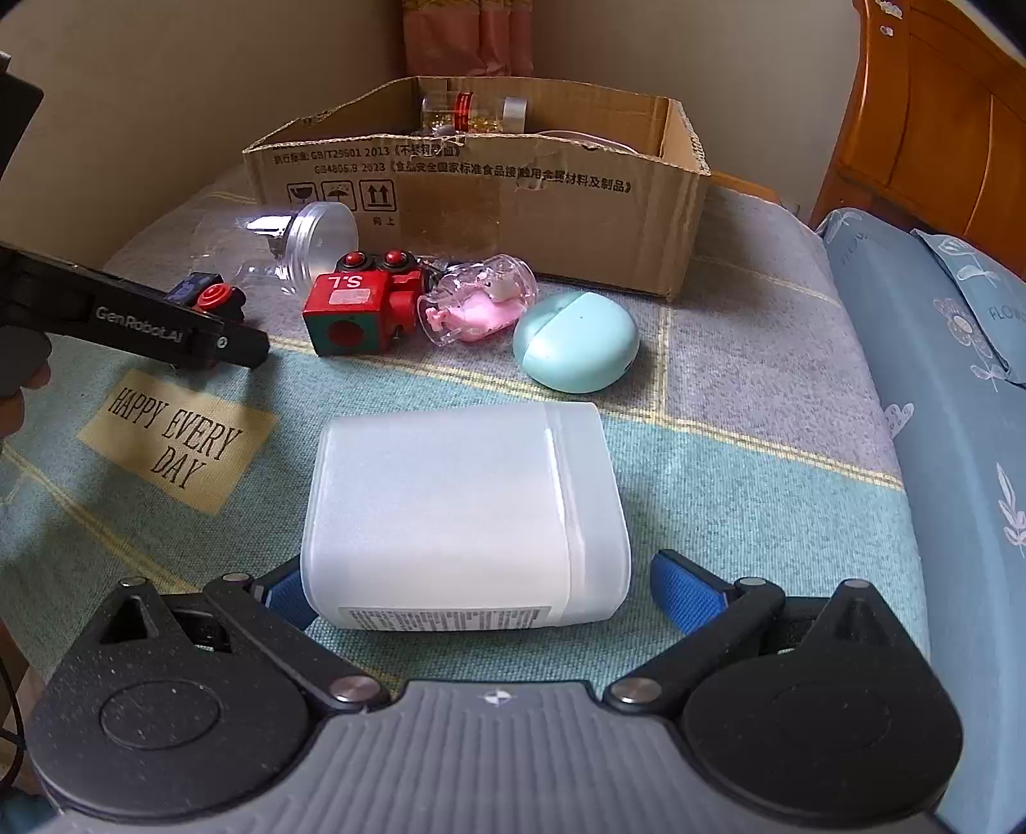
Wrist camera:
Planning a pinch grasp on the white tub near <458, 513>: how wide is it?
~8 centimetres
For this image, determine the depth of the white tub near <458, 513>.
~11 centimetres
